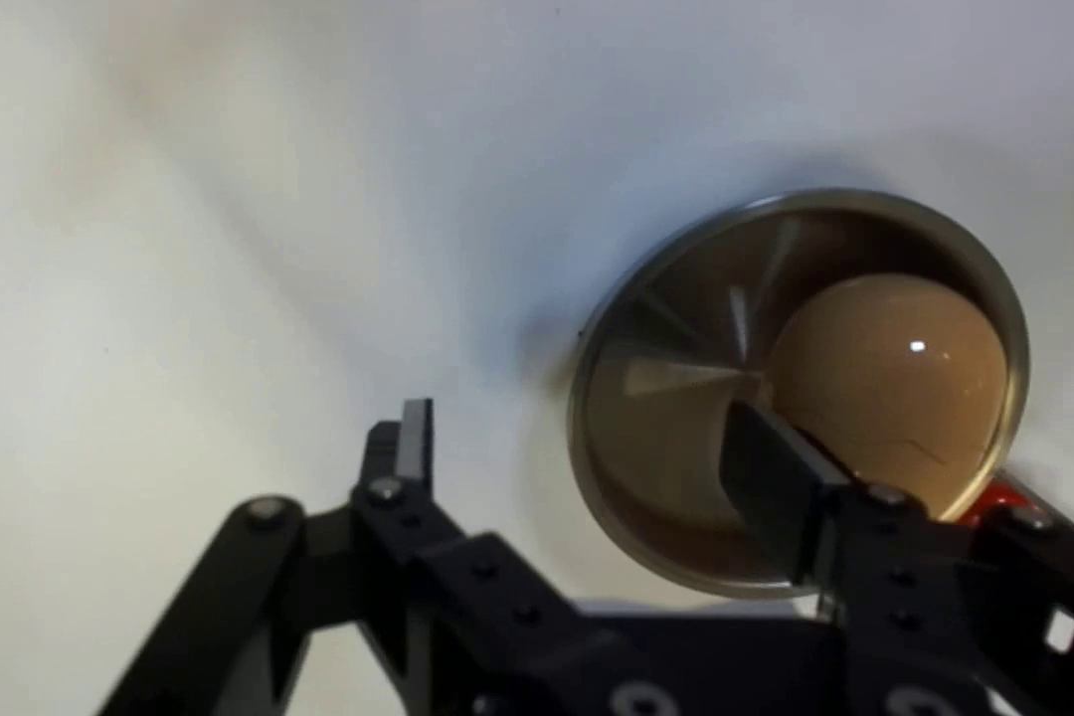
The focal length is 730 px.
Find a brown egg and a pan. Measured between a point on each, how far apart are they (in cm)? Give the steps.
Brown egg: at (884, 383), depth ≈ 15.8 cm
Pan: at (661, 438), depth ≈ 18.1 cm
Difference in the image plane ≈ 4.4 cm
Depth difference = 18.1 − 15.8 = 2.3 cm
Straight-line distance = √(difference in the image plane² + depth difference²) = √(4.4² + 2.3²) = 5.0 cm
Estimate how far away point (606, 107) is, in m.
0.166
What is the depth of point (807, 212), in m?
0.163
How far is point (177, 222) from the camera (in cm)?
17.7
